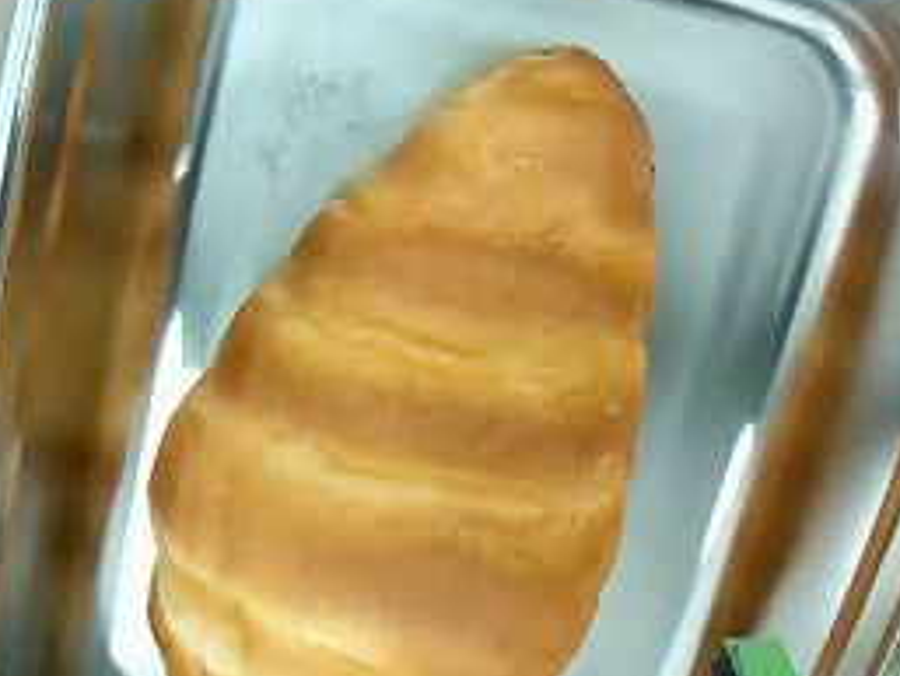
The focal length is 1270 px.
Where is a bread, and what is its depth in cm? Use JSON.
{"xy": [411, 457], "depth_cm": 16.7}
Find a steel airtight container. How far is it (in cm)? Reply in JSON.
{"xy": [873, 232], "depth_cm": 17.9}
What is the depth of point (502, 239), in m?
0.167
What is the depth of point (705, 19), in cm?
18.2
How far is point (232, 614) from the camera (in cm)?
17.4
